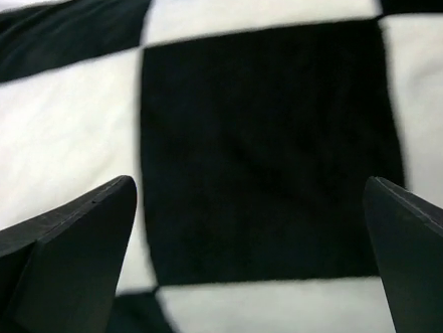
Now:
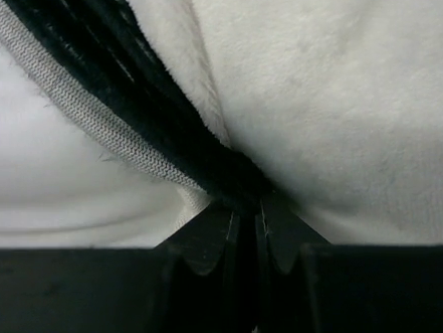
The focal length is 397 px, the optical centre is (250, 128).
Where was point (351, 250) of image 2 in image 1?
on the gripper
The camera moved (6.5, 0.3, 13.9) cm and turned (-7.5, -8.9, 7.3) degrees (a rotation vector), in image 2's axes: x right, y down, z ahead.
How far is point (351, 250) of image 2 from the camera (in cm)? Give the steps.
Match in image 1: it moves with the camera, so can't triangulate
Estimated depth: about 3.3 cm
